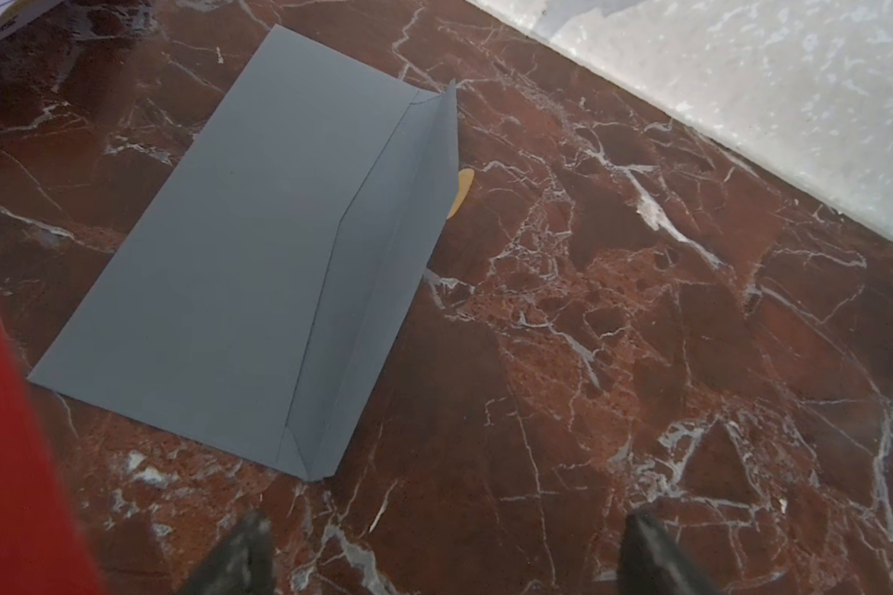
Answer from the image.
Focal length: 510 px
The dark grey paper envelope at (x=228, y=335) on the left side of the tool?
yes
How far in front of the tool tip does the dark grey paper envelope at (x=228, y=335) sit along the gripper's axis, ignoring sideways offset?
116 mm
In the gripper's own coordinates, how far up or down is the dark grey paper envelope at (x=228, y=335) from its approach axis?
down by 44 mm
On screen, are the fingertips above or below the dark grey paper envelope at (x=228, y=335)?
below
